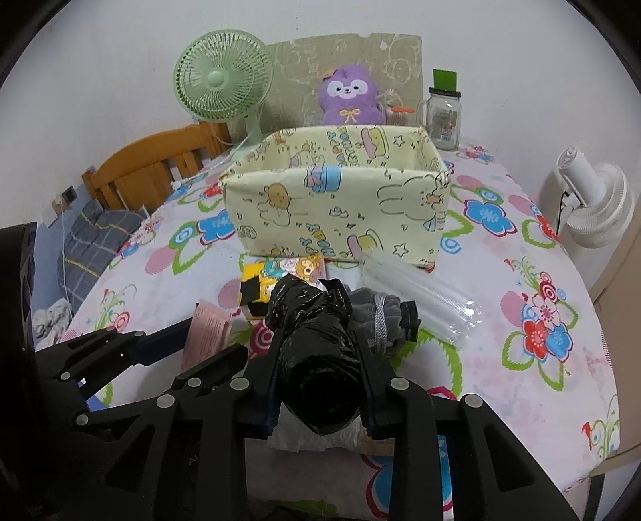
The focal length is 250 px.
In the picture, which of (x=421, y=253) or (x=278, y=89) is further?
(x=278, y=89)

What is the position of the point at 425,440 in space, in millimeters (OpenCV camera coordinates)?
(28, 44, 50)

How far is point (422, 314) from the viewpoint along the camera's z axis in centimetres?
16.7

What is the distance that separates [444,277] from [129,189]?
1191 mm

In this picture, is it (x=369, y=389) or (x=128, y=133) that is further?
(x=128, y=133)

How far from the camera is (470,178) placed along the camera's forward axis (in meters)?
0.34

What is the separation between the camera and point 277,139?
283 mm

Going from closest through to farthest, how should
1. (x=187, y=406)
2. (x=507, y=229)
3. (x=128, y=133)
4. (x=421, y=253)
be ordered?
1. (x=187, y=406)
2. (x=421, y=253)
3. (x=507, y=229)
4. (x=128, y=133)

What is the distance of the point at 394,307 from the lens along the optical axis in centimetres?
15.7

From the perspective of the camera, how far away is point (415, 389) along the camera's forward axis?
70 millimetres

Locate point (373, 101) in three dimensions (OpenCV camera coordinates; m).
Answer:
(0.123, -0.383, 0.440)

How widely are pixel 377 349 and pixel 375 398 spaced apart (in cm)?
8.2

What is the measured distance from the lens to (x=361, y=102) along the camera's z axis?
430mm

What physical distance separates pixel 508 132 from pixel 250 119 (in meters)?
0.69

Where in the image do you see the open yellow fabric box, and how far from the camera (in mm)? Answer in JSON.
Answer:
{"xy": [341, 200], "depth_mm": 184}

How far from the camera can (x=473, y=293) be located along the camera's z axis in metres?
0.19

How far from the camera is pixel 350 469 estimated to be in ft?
0.39

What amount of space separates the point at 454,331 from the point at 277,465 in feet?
0.50

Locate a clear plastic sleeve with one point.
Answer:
(417, 293)
